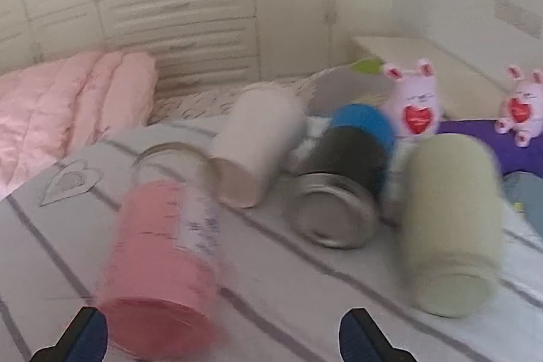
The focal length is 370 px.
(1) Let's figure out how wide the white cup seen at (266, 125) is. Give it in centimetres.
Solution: Something like 5.5 centimetres.
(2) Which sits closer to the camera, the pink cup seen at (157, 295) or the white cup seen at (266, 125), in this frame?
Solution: The pink cup is nearer.
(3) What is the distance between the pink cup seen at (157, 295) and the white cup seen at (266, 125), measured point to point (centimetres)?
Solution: That's roughly 17.2 centimetres.
